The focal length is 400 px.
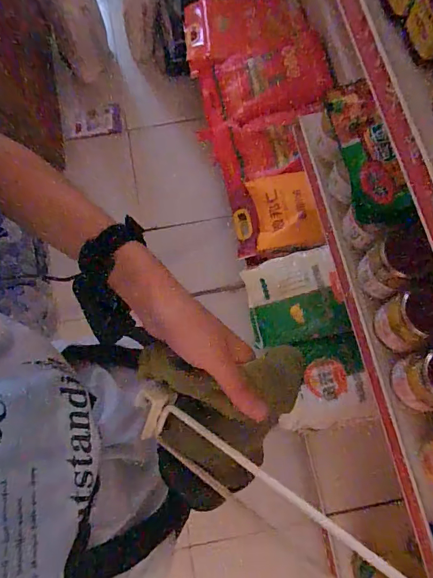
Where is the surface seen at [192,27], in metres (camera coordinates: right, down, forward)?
(-0.101, -1.108, 1.696)

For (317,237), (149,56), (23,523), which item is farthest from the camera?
(149,56)

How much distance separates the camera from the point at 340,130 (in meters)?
0.73

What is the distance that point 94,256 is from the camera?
0.33 m

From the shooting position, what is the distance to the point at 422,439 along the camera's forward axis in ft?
2.03

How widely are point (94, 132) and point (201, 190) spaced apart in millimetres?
623

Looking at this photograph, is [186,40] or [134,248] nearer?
[134,248]

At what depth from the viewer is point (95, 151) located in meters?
1.86

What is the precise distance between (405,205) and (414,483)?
0.43 m

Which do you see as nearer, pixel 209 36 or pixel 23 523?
pixel 23 523

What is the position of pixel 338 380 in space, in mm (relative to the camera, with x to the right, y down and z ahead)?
(340, 255, 1122)

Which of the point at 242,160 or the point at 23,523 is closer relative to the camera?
the point at 23,523

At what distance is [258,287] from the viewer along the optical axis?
3.960 feet

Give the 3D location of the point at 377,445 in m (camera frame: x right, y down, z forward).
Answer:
(0.415, 0.403, 1.031)

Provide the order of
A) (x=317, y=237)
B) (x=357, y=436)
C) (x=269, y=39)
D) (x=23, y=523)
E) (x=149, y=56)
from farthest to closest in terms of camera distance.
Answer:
(x=149, y=56) → (x=269, y=39) → (x=317, y=237) → (x=357, y=436) → (x=23, y=523)

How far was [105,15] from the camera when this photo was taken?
1.98m

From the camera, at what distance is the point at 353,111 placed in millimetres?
703

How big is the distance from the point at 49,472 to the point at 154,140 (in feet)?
5.71

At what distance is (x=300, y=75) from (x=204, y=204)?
0.59 m

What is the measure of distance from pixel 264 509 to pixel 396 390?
29.5cm

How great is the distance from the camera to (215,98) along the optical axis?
1650 mm

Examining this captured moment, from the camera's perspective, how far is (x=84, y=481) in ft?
1.10

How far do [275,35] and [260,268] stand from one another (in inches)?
34.33
